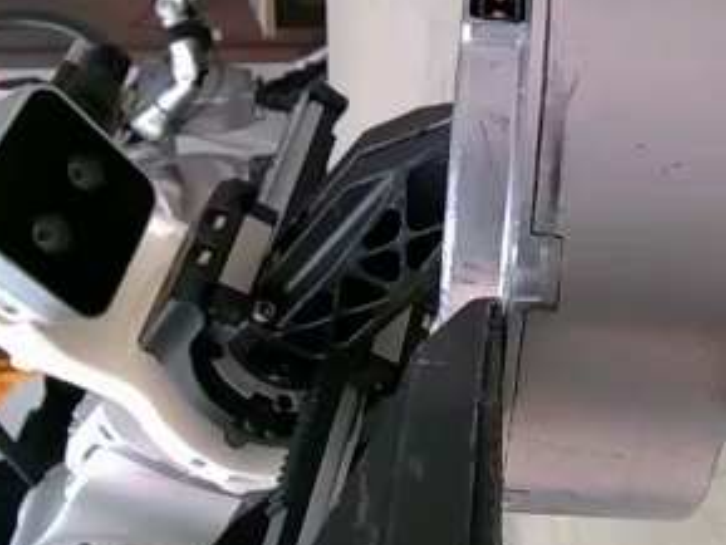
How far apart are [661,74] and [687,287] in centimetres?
1.9

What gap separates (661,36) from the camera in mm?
83

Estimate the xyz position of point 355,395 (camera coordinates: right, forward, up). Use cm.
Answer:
(-0.1, 19.3, -2.3)

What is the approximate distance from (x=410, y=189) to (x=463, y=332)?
0.079 meters

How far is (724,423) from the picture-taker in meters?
0.090

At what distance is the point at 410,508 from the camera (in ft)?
0.230

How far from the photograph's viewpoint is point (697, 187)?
8.2cm

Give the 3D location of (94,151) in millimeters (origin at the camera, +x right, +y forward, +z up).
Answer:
(-57, 219, 26)

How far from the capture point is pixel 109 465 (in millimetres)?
288

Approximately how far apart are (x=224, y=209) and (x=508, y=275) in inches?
5.25

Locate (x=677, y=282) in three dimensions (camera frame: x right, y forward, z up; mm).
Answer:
(27, 84, -1)

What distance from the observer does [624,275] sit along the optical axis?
84mm

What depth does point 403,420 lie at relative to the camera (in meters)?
0.077

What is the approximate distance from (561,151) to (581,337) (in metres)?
0.017

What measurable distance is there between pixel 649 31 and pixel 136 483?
23.7cm

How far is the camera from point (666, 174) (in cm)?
8.3

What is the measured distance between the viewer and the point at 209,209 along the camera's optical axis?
21.5 cm

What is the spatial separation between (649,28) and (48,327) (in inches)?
6.31
